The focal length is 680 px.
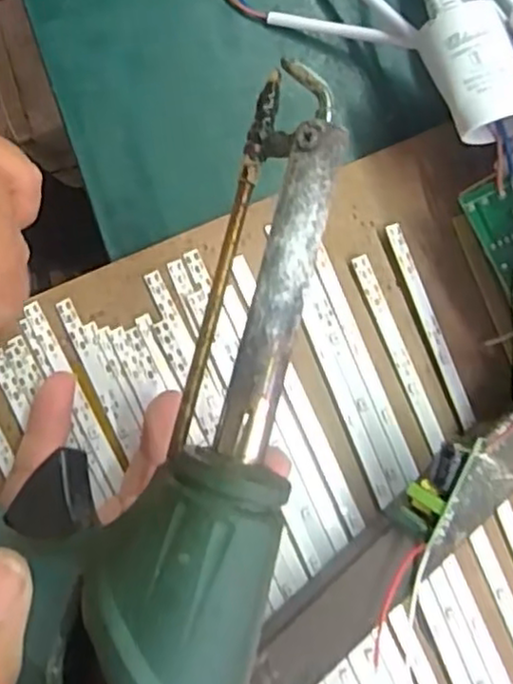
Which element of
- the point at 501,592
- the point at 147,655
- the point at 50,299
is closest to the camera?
the point at 147,655

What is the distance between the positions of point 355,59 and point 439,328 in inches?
4.49

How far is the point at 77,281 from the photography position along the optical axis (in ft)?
0.827

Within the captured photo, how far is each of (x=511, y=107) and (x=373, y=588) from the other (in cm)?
16.3

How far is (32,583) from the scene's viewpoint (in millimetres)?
178

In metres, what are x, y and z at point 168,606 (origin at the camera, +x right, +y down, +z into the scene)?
(-0.020, 0.053, 0.154)

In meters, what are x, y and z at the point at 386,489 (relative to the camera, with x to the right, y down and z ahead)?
(0.045, 0.049, 0.267)

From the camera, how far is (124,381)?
0.833ft

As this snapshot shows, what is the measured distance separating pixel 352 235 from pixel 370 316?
0.104ft

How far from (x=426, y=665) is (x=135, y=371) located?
14.3 cm

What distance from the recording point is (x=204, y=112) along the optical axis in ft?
0.843

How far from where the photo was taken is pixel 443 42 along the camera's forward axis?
0.720ft

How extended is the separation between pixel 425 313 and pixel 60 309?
0.452ft

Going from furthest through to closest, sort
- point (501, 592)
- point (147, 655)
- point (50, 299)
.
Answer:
point (501, 592), point (50, 299), point (147, 655)

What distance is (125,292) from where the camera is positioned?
25.4 cm

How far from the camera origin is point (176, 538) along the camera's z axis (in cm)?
15.7

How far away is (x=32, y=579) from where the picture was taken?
178 mm

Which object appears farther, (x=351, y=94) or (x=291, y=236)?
(x=351, y=94)

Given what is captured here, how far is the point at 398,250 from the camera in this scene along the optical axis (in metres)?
0.264

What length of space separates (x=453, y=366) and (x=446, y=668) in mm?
104

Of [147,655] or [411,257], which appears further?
[411,257]

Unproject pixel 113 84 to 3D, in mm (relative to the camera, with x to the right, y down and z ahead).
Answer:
(-58, -104, 253)

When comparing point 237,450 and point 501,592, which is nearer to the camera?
point 237,450
